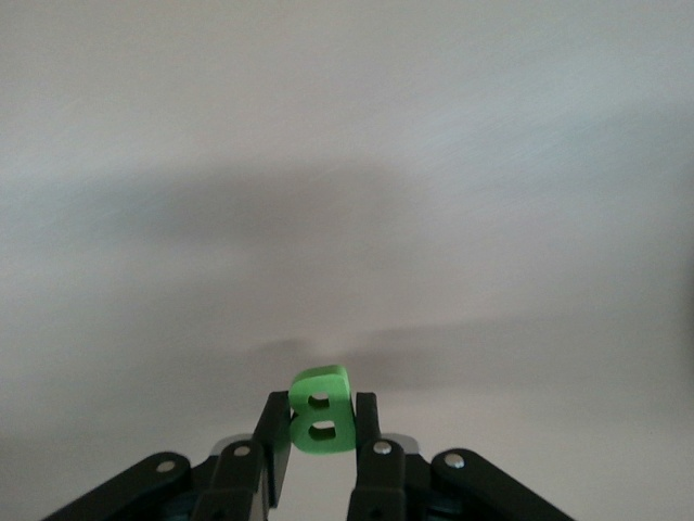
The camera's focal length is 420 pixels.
The breadth of the small green letter is about 2.0 cm.
The longest side of the small green letter is approximately 3.2 cm.
